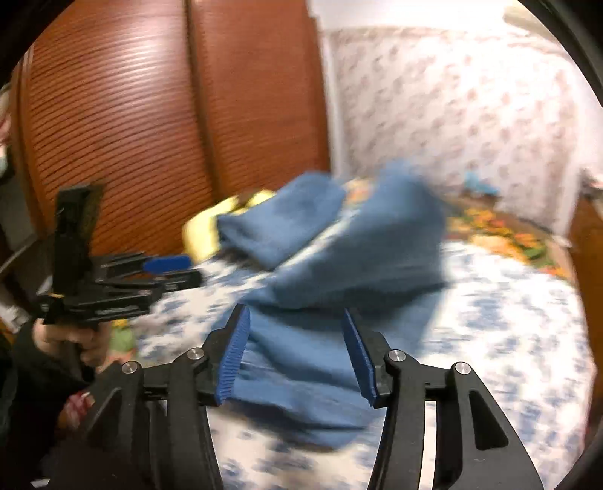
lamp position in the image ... Lamp not found.
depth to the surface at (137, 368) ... 6.1 centimetres.
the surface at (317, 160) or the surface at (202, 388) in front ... The surface at (202, 388).
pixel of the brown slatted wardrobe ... (150, 132)
